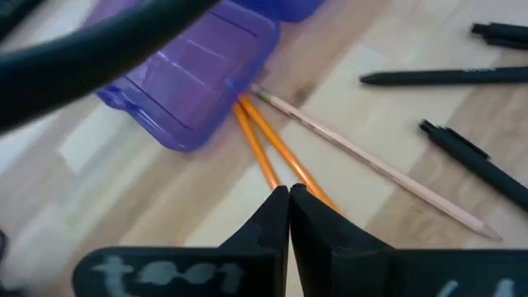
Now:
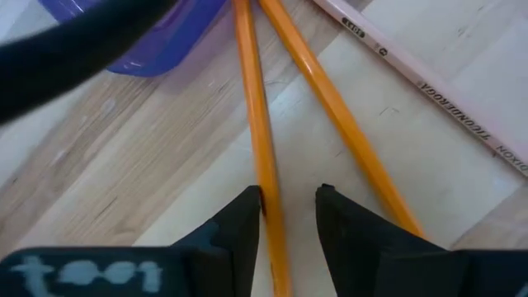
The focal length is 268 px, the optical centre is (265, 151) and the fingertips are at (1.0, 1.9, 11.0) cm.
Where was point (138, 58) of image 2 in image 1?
[182, 141]
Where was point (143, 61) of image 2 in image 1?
[187, 143]
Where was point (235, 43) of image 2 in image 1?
[238, 132]
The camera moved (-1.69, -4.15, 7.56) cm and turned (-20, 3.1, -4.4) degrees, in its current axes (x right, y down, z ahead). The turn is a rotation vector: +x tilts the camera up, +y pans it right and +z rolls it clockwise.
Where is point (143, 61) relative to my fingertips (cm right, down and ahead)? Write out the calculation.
In image 1: (187, 143)
Lens distortion: small
Without the rotation = (187, 143) rotated by (20, -3.1, 4.4) degrees = (169, 36)
Shift in x = 169 − 143 = 26 px
Pixels from centre = 169 − 265 = -96 px
Depth = (focal length × move right − pixels from centre × move ahead) ÷ shift = (268 × (-1.69) − (-96) × 7.56) ÷ 26 = (-452.92 − (-725.76)) ÷ 26 = 272.84 ÷ 26 = 10.5 cm
Right of the camera = (x − centre x) × depth ÷ focal length = (143 − 265) × 10.5 ÷ 268 = -4.8 cm
Down from the camera = (y − centre y) × depth ÷ focal length = (61 − 151) × 10.5 ÷ 268 = -3.5 cm
From the fingertips = (right, down, depth) − fingertips = (-4.8, -3.5, 10.5) − (1.0, 1.9, 11.0) = (-5.8, -5.4, -0.5) cm
Would the fingertips close on that exact spot? no
